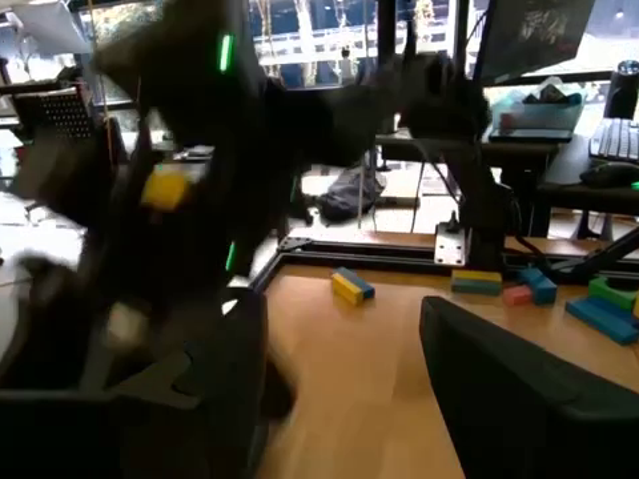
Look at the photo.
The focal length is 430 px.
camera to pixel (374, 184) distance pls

331.1 centimetres.

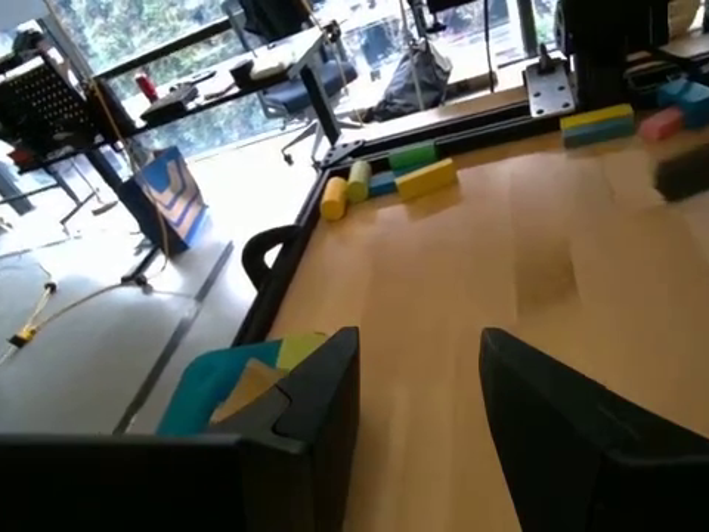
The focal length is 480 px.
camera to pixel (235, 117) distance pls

350.4 centimetres.

